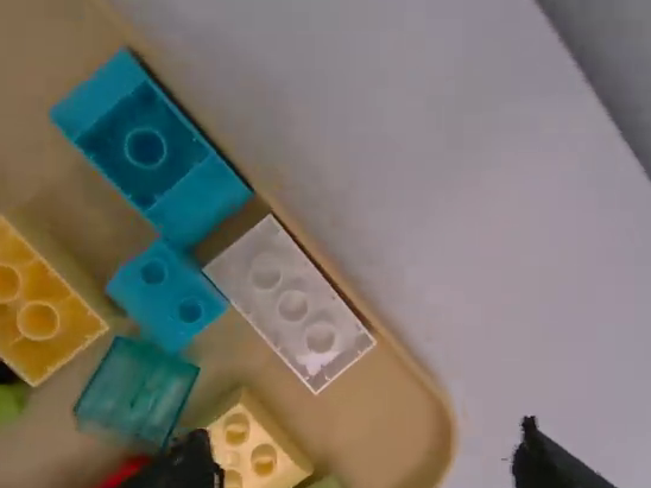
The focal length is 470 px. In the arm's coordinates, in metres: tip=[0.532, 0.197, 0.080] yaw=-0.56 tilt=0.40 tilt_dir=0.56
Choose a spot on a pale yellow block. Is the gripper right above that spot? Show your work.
Pale yellow block: pixel (254, 456)
Spot straight below the gripper: (320, 356)
Offset right in the image ≈ -0.026 m
Offset up in the image ≈ -0.036 m
Image right, in the arm's axes = (cos(yaw), sin(yaw)) = (cos(-0.56), sin(-0.56)) = (0.847, -0.531)
Image up, in the arm's axes = (-sin(yaw), cos(yaw)) = (0.531, 0.847)
Move = offset right × image right + offset up × image up = -0.026 × (0.847, -0.531) + (-0.036) × (0.531, 0.847) = (-0.041, -0.017) m
Goal = tip + move = (0.532, 0.197) + (-0.041, -0.017) = (0.491, 0.180) m
Distance to move = √((-0.041)² + (-0.017)²) = 0.044 m
Lined up (within 0.02 m)? 0.044 ≥ 0.02, so no
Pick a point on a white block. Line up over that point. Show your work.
White block: pixel (288, 305)
Spot straight below the gripper: (320, 356)
Offset right in the image ≈ -0.011 m
Offset up in the image ≈ 0.020 m
Image right, in the arm's axes = (cos(yaw), sin(yaw)) = (cos(-0.56), sin(-0.56)) = (0.847, -0.531)
Image up, in the arm's axes = (-sin(yaw), cos(yaw)) = (0.531, 0.847)
Move = offset right × image right + offset up × image up = -0.011 × (0.847, -0.531) + 0.020 × (0.531, 0.847) = (0.001, 0.023) m
Goal = tip + move = (0.532, 0.197) + (0.001, 0.023) = (0.533, 0.220) m
Distance to move = √(0.001² + 0.023²) = 0.023 m
Lined up before moving (within 0.02 m)? 0.023 ≥ 0.02, so no
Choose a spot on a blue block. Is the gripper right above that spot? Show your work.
Blue block: pixel (155, 154)
Spot straight below the gripper: (320, 356)
Offset right in the image ≈ -0.054 m
Offset up in the image ≈ 0.073 m
Image right, in the arm's axes = (cos(yaw), sin(yaw)) = (cos(-0.56), sin(-0.56)) = (0.847, -0.531)
Image up, in the arm's axes = (-sin(yaw), cos(yaw)) = (0.531, 0.847)
Move = offset right × image right + offset up × image up = -0.054 × (0.847, -0.531) + 0.073 × (0.531, 0.847) = (-0.007, 0.091) m
Goal = tip + move = (0.532, 0.197) + (-0.007, 0.091) = (0.525, 0.288) m
Distance to move = √((-0.007)² + 0.091²) = 0.091 m
Lined up (within 0.02 m)? 0.091 ≥ 0.02, so no
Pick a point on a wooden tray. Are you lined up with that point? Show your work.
Wooden tray: pixel (427, 476)
Spot straight below the gripper: (320, 356)
Offset right in the image ≈ 0.049 m
Offset up in the image ≈ -0.060 m
Image right, in the arm's axes = (cos(yaw), sin(yaw)) = (cos(-0.56), sin(-0.56)) = (0.847, -0.531)
Image up, in the arm's axes = (-sin(yaw), cos(yaw)) = (0.531, 0.847)
Move = offset right × image right + offset up × image up = 0.049 × (0.847, -0.531) + (-0.060) × (0.531, 0.847) = (0.010, -0.077) m
Goal = tip + move = (0.532, 0.197) + (0.010, -0.077) = (0.542, 0.120) m
Distance to move = √(0.010² + (-0.077)²) = 0.078 m
Lined up (within 0.02 m)? 0.078 ≥ 0.02, so no
